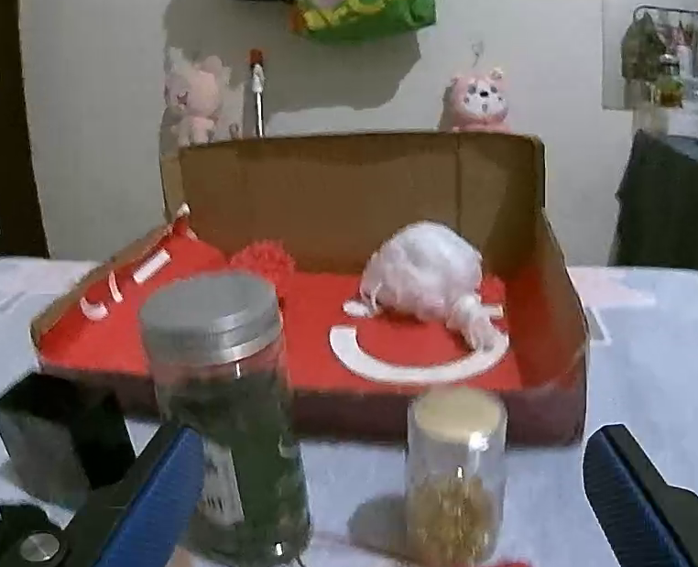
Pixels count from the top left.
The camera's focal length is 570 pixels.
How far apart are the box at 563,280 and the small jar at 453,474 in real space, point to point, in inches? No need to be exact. About 7 in apart.
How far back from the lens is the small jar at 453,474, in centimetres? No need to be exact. 21 cm from the camera.
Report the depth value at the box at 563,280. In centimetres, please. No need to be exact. That's 34 cm.
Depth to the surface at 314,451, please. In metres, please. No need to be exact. Looks like 0.31 m.
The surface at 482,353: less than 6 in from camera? No
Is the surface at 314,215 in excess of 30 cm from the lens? Yes
